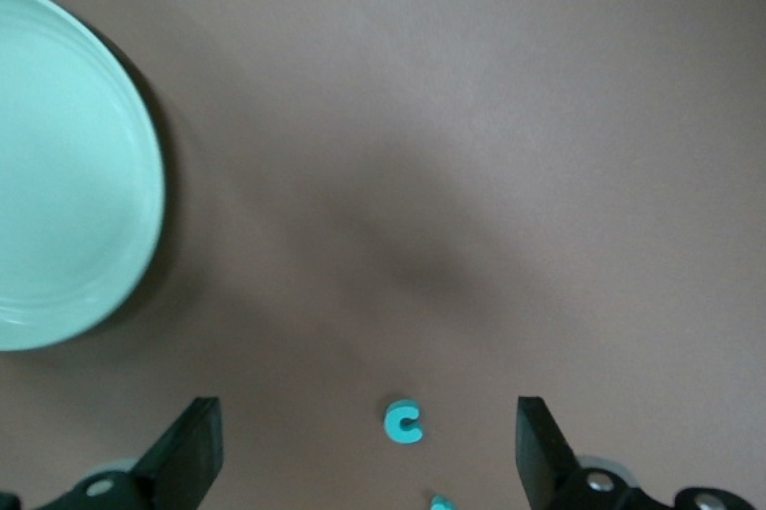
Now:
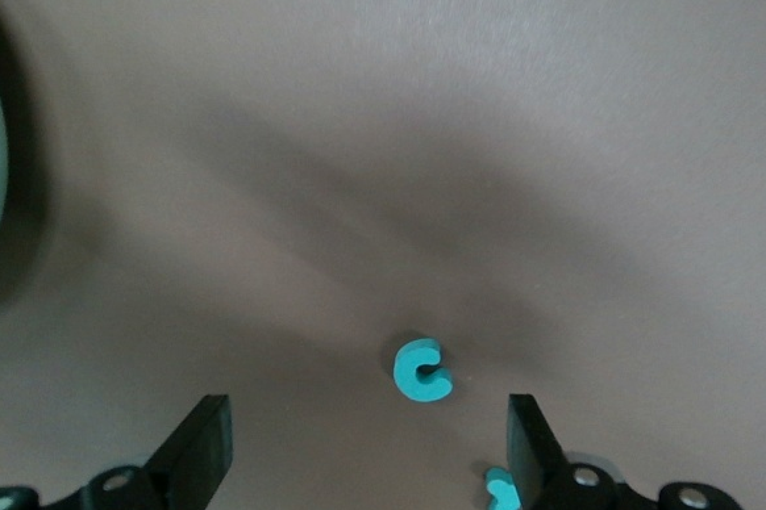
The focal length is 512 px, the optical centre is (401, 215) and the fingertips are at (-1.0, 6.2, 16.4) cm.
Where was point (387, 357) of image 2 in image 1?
[381, 409]
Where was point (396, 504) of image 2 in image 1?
out of view
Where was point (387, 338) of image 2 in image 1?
[383, 395]
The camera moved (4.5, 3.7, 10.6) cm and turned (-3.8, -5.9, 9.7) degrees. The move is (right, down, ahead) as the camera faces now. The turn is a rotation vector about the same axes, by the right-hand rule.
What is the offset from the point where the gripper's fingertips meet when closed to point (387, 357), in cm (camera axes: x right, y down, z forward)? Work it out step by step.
In image 1: (381, 409)
Lens distortion: small
Without the rotation = (381, 409) rotated by (3.8, 5.9, -9.7) degrees = (463, 368)
Shift in x = 463 - 387 = 76 px
Pixels from centre = 463 - 401 = 62 px
Depth = (focal length · move right - pixels from centre · move ahead) / shift = (512 · 4.5 - 62 · 10.6) / 76 = (2304 - 657.2) / 76 = 1646.8 / 76 = 21.7 cm
Right of the camera = (x - centre x) · depth / focal length = (387 - 401) · 21.7 / 512 = -0.6 cm
Down from the camera = (y - centre y) · depth / focal length = (357 - 215) · 21.7 / 512 = 6.0 cm
Offset = (right, down, depth) - fingertips = (-0.6, 6.0, 21.7) - (-1.0, 6.2, 16.4) = (0.4, -0.2, 5.3) cm
Would closing now pinch that exact spot? no
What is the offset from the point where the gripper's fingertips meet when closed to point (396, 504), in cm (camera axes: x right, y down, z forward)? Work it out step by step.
In image 1: out of view, so can't triangulate
Estimated depth ≈ 23.1 cm
Right of the camera ≈ -0.2 cm
Down from the camera ≈ 13.2 cm
Offset = (right, down, depth) - fingertips = (-0.2, 13.2, 23.1) - (-1.0, 6.2, 16.4) = (0.8, 7.0, 6.7) cm
Would closing now pinch that exact spot? no
